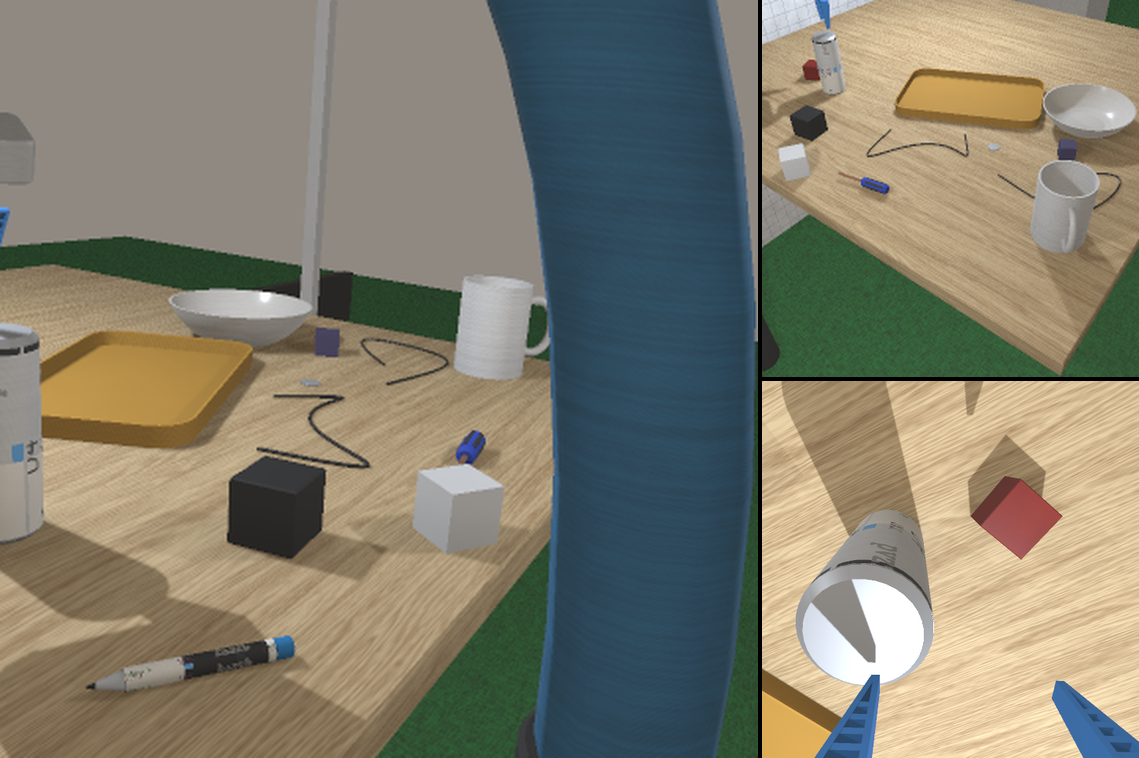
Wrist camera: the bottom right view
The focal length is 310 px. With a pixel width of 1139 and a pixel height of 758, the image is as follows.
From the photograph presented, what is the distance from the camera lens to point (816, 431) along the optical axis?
0.203 meters

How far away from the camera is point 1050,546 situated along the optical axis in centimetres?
25.3

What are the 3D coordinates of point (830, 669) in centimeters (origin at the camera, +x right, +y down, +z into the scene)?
(-4.6, 3.9, 11.4)

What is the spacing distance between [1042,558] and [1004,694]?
13.5cm

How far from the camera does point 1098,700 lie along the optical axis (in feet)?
1.019

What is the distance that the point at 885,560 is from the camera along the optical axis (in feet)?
0.377

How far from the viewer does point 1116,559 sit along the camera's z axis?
263 mm

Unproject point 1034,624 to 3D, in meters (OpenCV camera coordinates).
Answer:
(0.070, 0.047, 0.275)

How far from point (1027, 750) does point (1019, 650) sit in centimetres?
12.0

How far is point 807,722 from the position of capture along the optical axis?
0.282 meters

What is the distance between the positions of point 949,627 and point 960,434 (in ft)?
0.499

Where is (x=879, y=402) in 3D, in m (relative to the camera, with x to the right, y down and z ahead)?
(-0.048, -0.112, 0.203)

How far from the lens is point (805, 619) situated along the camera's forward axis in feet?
0.348

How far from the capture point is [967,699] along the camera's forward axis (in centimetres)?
29.6

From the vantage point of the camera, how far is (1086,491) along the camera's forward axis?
0.792ft

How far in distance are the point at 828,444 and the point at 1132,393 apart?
207 mm

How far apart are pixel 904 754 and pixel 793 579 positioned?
211 millimetres
